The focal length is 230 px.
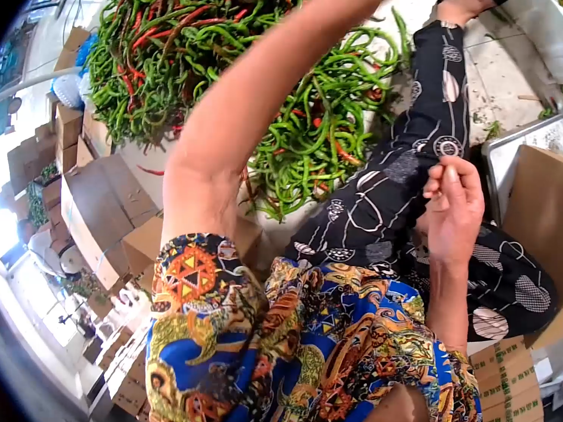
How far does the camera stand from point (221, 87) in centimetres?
17.2

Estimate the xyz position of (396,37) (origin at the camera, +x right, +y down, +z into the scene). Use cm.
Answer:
(25.5, -42.4, 39.0)

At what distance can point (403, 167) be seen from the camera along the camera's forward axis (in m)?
0.27

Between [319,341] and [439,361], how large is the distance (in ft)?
0.52

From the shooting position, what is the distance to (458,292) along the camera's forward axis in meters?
0.22

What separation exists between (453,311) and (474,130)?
1.542 ft

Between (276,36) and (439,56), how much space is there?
286 mm

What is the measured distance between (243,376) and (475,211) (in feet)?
0.93

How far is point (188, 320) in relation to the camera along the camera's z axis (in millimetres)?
145

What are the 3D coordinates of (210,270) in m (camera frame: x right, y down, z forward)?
(-0.056, 0.045, 0.168)

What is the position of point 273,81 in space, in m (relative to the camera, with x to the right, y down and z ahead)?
(-0.009, -0.102, 0.164)

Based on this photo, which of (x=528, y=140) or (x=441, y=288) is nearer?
(x=441, y=288)

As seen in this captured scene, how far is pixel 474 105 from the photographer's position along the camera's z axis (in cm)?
38.2

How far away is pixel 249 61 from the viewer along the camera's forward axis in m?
0.16

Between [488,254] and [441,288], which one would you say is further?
[488,254]

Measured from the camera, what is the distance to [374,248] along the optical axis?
34.0 centimetres

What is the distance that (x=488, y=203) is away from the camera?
0.43 metres

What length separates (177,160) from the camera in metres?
0.20

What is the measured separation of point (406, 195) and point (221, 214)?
24.0 centimetres

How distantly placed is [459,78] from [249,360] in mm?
434
